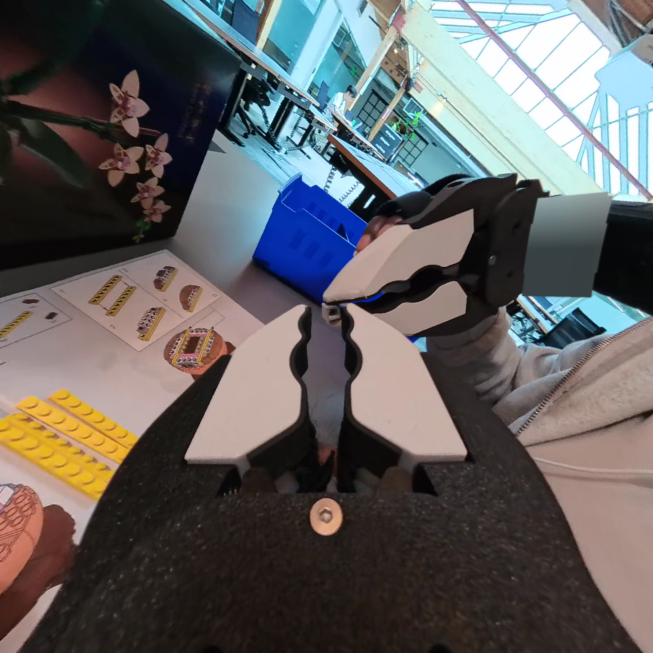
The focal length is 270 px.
The open instruction booklet at 106,356 is farther from the camera than the small grey brick at 330,314 by 0.049 m.
Taking depth into account, the small grey brick at 330,314 and the grey sleeve at 494,364 are 0.244 m apart.
Of the grey sleeve at 494,364 and the blue bin at 304,244, the more distant from the viewpoint is the blue bin.
A string stretched from the grey table at 226,208 to the blue bin at 304,244 would measure 0.190 m.
The point at 97,66 appears at a camera distance of 0.155 m.
